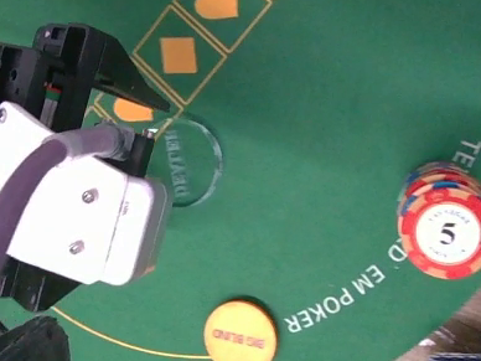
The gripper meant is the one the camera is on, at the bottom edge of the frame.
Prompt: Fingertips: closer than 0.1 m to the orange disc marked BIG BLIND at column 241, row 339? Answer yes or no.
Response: No

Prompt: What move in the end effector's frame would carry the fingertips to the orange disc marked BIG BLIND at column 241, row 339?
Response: Left 0.023 m, then down 0.159 m, then forward 0.166 m

